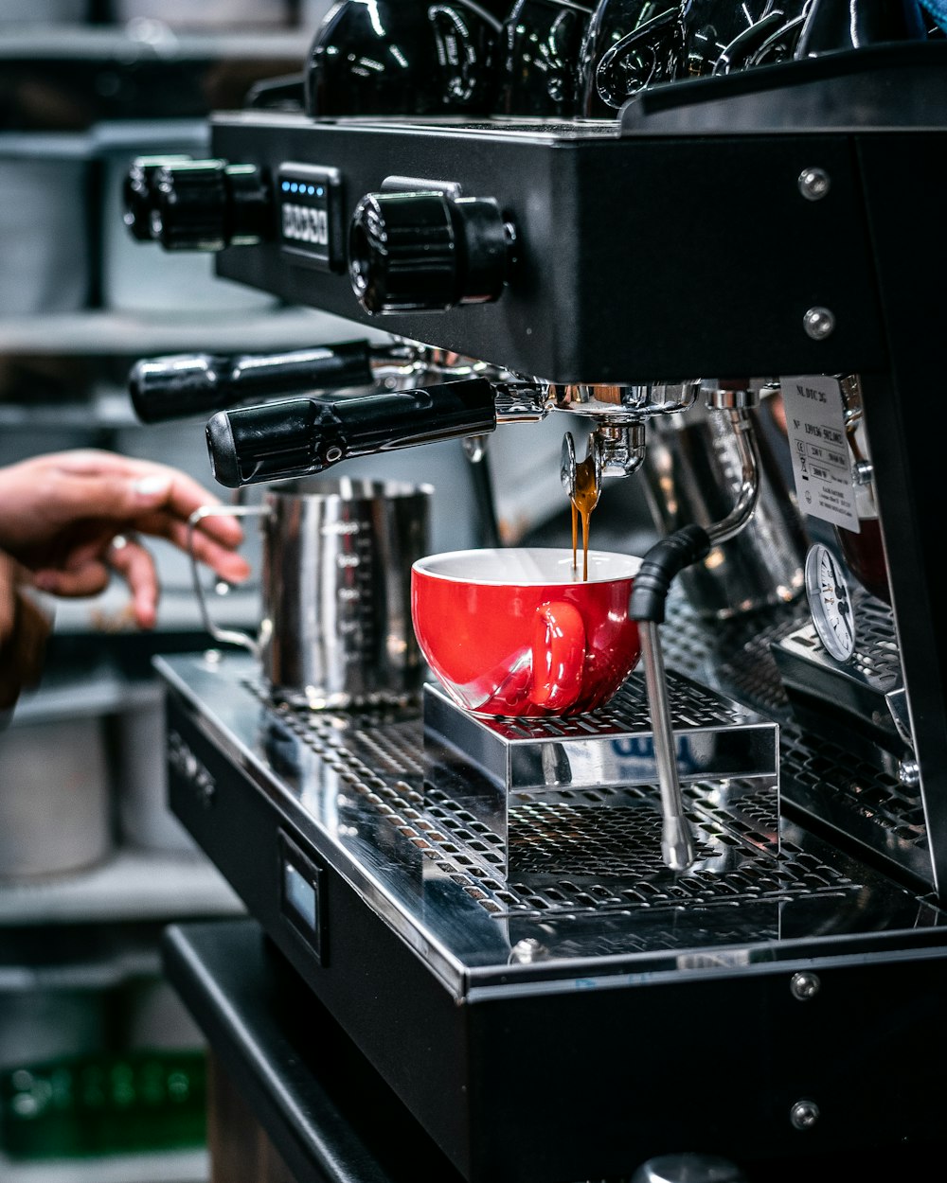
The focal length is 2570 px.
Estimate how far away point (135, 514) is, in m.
1.61
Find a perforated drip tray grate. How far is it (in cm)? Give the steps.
Pixel: (568, 836)
Endpoints: (279, 717), (852, 892)
Span in the image = sqrt((852 - 279)^2 + (892 - 717)^2) = 599 px
True span ≈ 25.4 cm
Depth = focal length * true span / span in the image = 2570 * 25.4 / 599 = 109.0 cm
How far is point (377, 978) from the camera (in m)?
1.04
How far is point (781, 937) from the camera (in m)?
0.98
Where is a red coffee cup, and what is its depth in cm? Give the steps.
Pixel: (525, 627)
Endpoints: (411, 613), (638, 639)
Span in the image = sqrt((638 - 411)^2 + (639 - 613)^2) = 228 px
True span ≈ 9.7 cm
Depth = focal length * true span / span in the image = 2570 * 9.7 / 228 = 109.3 cm
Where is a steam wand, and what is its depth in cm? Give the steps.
Pixel: (653, 614)
Endpoints: (668, 866), (724, 387)
Span in the image = sqrt((724 - 668)^2 + (866 - 387)^2) = 482 px
True span ≈ 18.3 cm
Depth = focal length * true span / span in the image = 2570 * 18.3 / 482 = 97.6 cm
